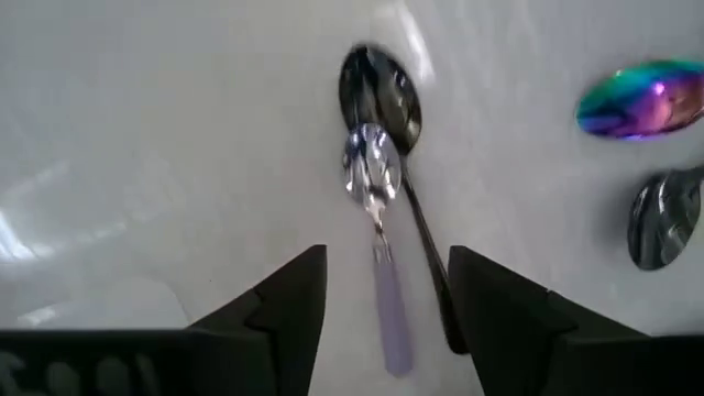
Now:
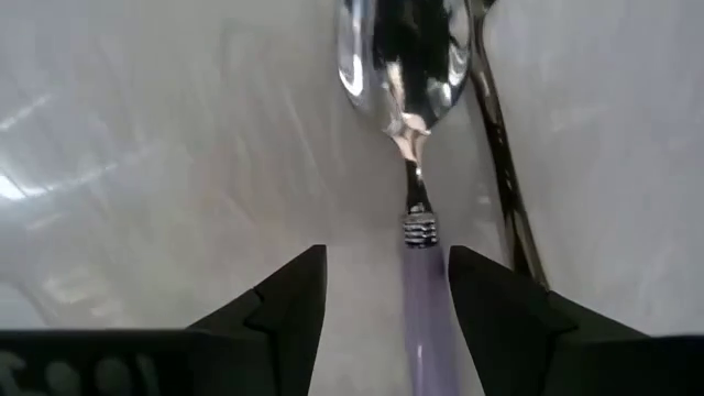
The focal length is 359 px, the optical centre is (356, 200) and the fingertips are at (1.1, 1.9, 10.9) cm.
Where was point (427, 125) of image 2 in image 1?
[384, 205]
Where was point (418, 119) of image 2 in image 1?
[381, 202]
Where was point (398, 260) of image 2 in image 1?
[371, 273]
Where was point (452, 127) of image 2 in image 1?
[398, 212]
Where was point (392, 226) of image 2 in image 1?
[370, 257]
